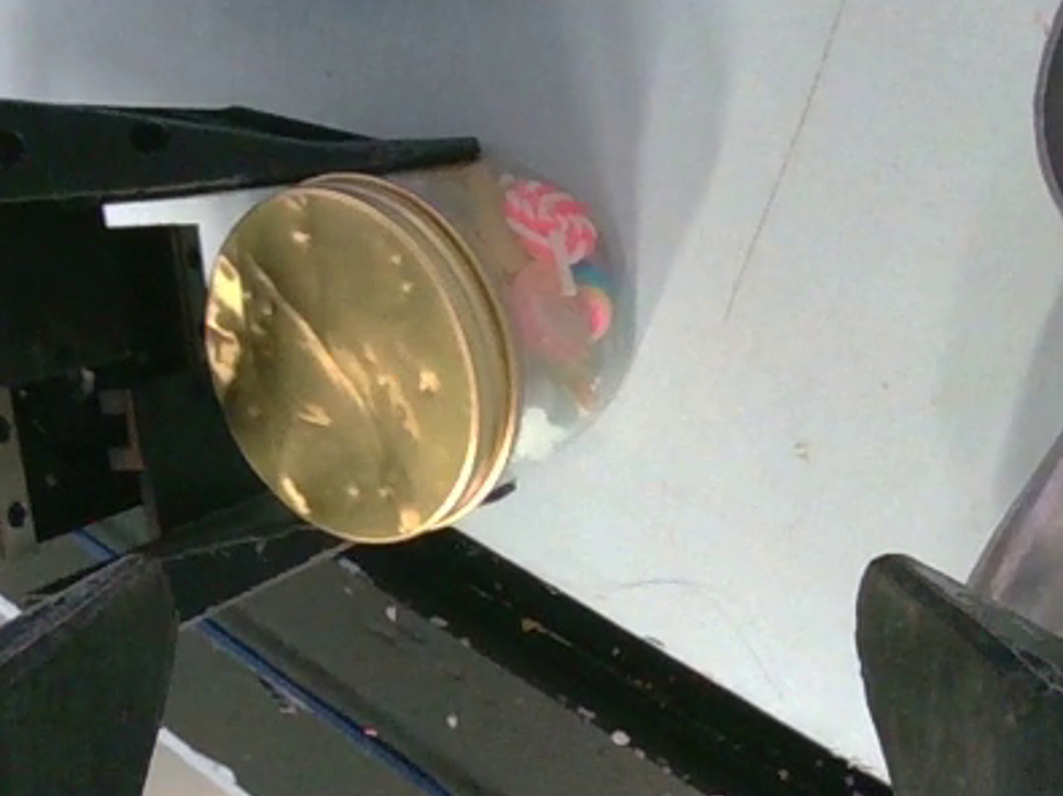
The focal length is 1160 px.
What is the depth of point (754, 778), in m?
0.32
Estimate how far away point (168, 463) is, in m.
0.30
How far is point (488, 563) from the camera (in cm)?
34.8
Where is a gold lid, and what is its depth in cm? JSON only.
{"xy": [359, 359], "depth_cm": 25.4}
